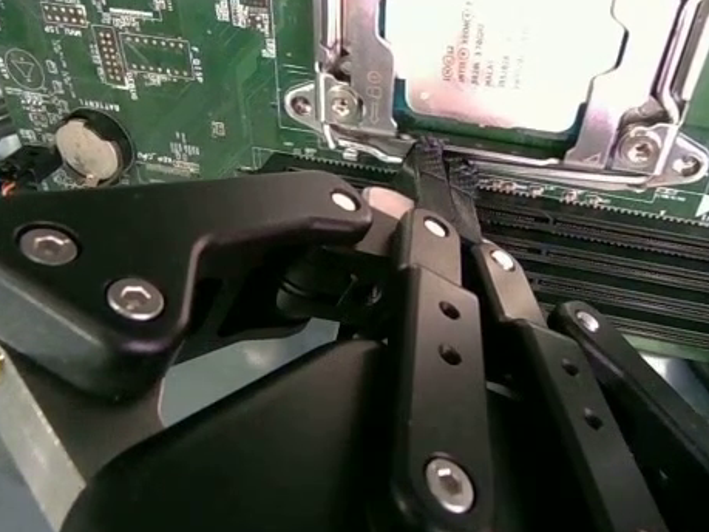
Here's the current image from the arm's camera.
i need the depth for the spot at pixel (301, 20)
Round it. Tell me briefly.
The spot at pixel (301, 20) is at a depth of 14 centimeters.

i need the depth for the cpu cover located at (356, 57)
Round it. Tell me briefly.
The cpu cover located at (356, 57) is at a depth of 14 centimeters.

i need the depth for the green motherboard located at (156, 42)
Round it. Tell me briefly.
The green motherboard located at (156, 42) is at a depth of 16 centimeters.

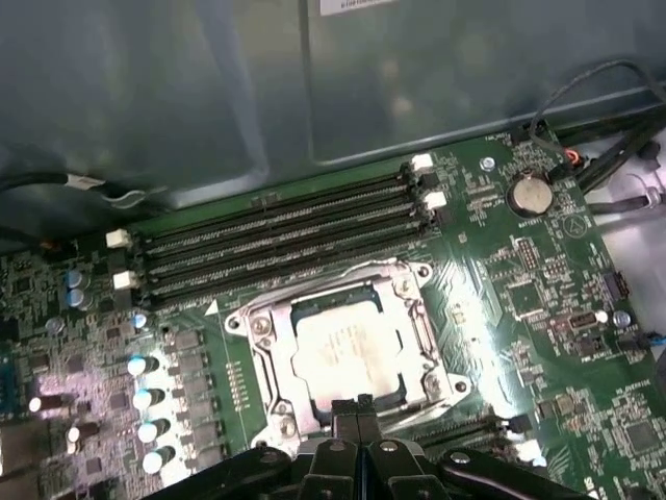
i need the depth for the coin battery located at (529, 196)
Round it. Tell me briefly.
The coin battery located at (529, 196) is at a depth of 21 centimeters.

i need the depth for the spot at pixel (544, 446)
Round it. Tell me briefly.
The spot at pixel (544, 446) is at a depth of 19 centimeters.

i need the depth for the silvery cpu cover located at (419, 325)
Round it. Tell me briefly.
The silvery cpu cover located at (419, 325) is at a depth of 19 centimeters.

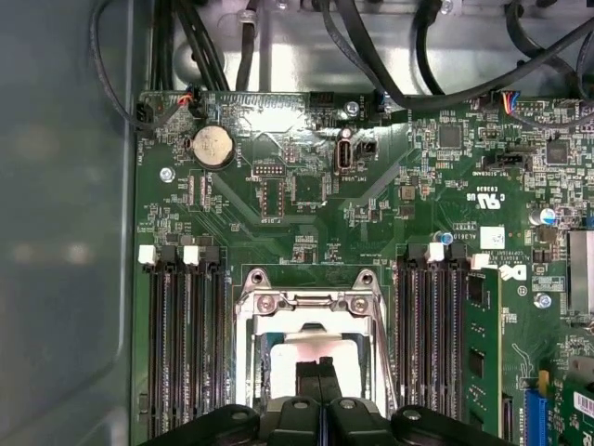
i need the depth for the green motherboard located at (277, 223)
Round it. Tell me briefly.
The green motherboard located at (277, 223) is at a depth of 19 centimeters.

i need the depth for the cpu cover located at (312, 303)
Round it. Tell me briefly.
The cpu cover located at (312, 303) is at a depth of 18 centimeters.

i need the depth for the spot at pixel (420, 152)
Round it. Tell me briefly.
The spot at pixel (420, 152) is at a depth of 19 centimeters.

